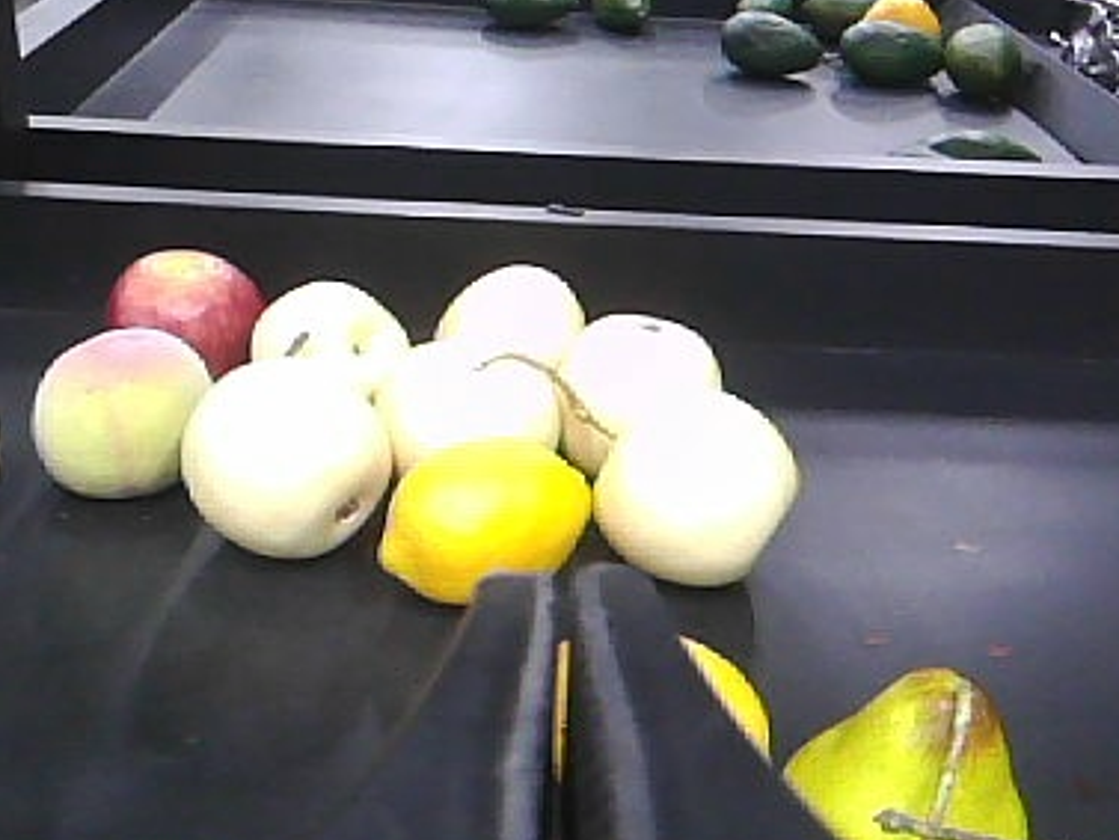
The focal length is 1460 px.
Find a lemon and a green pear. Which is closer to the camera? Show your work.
Lemon: pixel (491, 506), depth ≈ 57.5 cm
Green pear: pixel (921, 752), depth ≈ 41.7 cm
Compare the depths: 41.7 < 57.5
Closer: green pear
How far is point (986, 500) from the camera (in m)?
0.69
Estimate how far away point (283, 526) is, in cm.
59.5
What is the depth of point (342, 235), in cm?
81.8
